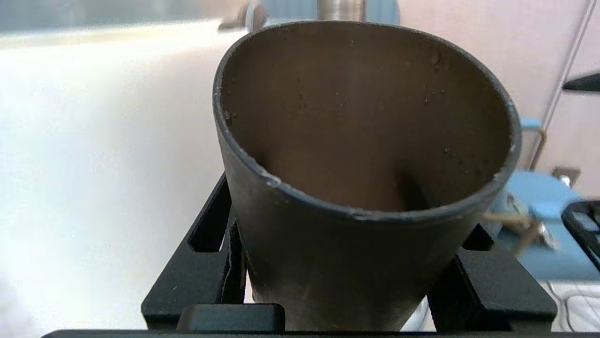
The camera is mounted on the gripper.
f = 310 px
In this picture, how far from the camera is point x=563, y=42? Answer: 980 mm.
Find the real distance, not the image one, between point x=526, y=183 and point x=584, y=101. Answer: 373 mm.
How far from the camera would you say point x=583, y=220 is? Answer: 439 mm.
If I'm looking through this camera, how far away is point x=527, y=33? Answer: 981 mm.
